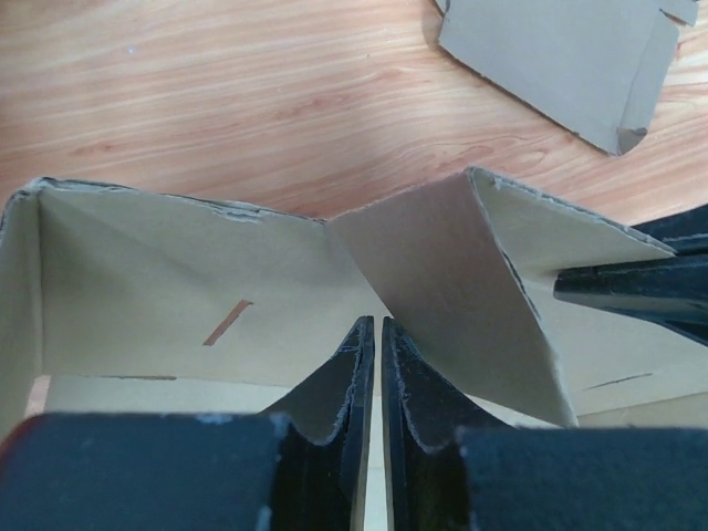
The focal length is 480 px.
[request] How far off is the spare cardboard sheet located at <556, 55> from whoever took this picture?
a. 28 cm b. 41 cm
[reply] b.
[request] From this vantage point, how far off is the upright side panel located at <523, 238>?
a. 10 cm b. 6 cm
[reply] a.
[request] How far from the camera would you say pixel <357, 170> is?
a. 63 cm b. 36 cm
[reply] b.
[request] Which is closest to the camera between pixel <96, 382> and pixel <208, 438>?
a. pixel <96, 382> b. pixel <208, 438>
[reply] b.
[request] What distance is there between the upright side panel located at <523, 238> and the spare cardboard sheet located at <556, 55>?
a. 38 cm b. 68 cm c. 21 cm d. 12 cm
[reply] a.
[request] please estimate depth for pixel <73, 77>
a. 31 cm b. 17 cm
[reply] a.
